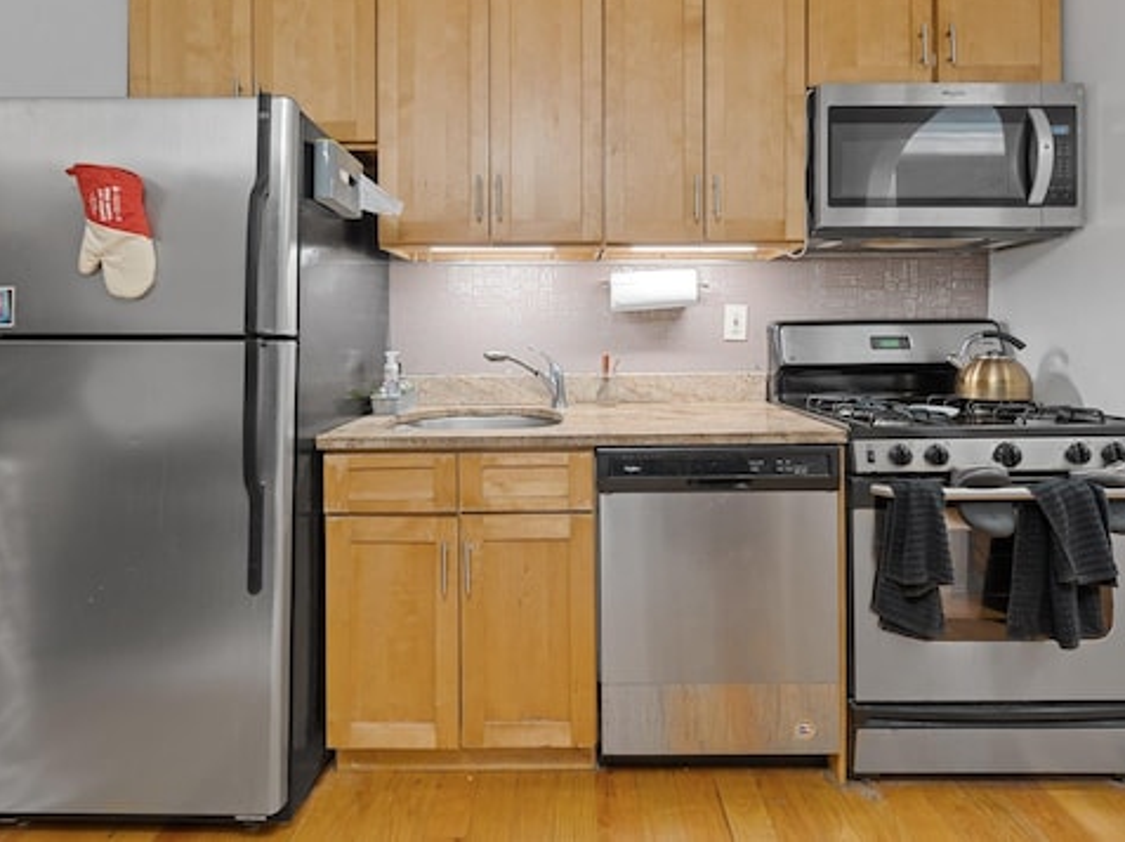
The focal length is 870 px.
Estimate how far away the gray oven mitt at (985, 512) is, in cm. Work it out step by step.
Edge pixels: (992, 465), (992, 538)
Real size ≈ 17.4 cm
Apparent size = 538 − 465 = 73 px
Depth = focal length × real size ÷ apparent size = 870 × 17.4 ÷ 73 = 207.4 cm
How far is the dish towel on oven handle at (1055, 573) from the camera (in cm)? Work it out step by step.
Edge pixels: (1076, 476), (1063, 649)
Real size ≈ 40.6 cm
Apparent size = √((1076 − 1063)² + (649 − 476)²) = 173 px
Depth = focal length × real size ÷ apparent size = 870 × 40.6 ÷ 173 = 204.2 cm
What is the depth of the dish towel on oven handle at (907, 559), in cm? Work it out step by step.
Edge pixels: (916, 478), (911, 638)
Real size ≈ 38.2 cm
Apparent size = √((916 − 911)² + (638 − 478)²) = 160 px
Depth = focal length × real size ÷ apparent size = 870 × 38.2 ÷ 160 = 207.7 cm
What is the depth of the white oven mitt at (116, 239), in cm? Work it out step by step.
Edge pixels: (107, 165), (123, 300)
Real size ≈ 30.0 cm
Apparent size = √((123 − 107)² + (300 − 165)²) = 136 px
Depth = focal length × real size ÷ apparent size = 870 × 30.0 ÷ 136 = 191.9 cm
